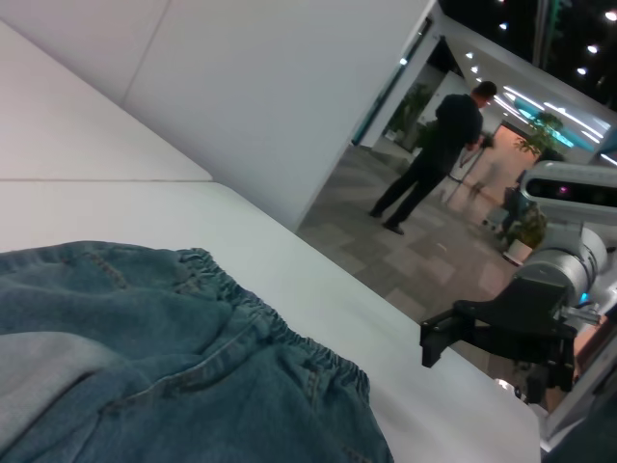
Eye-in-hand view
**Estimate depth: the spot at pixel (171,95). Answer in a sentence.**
The depth of the spot at pixel (171,95) is 100.9 centimetres.

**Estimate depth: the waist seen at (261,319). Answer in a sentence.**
The depth of the waist seen at (261,319) is 53.1 centimetres.

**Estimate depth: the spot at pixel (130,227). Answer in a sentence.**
The depth of the spot at pixel (130,227) is 61.4 centimetres.

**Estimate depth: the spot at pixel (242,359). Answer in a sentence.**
The depth of the spot at pixel (242,359) is 47.6 centimetres.

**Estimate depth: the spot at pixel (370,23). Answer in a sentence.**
The depth of the spot at pixel (370,23) is 90.3 centimetres.

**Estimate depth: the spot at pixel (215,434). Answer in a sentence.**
The depth of the spot at pixel (215,434) is 39.4 centimetres.

